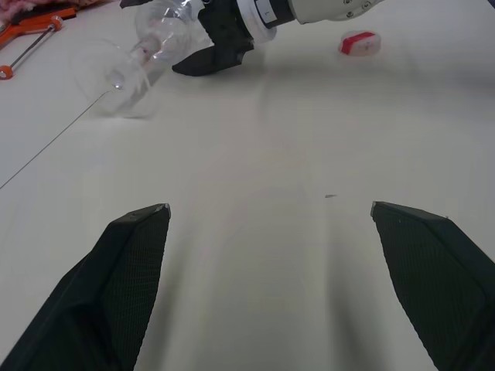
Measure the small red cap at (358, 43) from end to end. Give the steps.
Actual size: about 4.1 cm
Edge pixels: (339, 43), (380, 43)
Size in the image = 380 - 339 = 41 px
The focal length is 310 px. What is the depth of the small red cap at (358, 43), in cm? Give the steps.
Distance = focal length * actual size / size in the image = 310 * 4.1 / 41 = 31.0 cm
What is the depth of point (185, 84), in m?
0.297
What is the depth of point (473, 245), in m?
0.067
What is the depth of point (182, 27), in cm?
31.3
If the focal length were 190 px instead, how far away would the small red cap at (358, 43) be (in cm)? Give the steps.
Distance = focal length * actual size / size in the image = 190 * 4.1 / 41 = 19.0 cm
